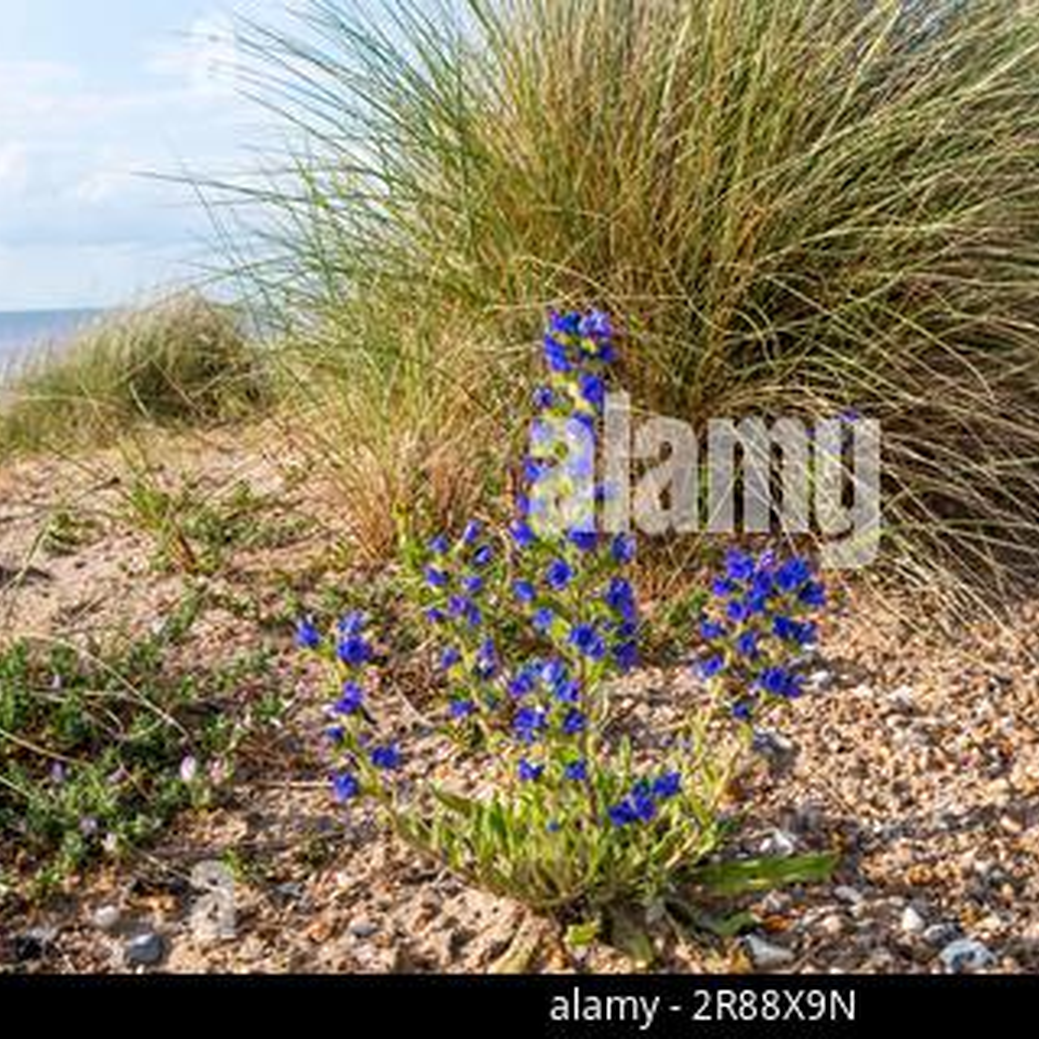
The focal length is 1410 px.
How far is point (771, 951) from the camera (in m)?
1.845
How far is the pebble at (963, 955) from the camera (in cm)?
187.9
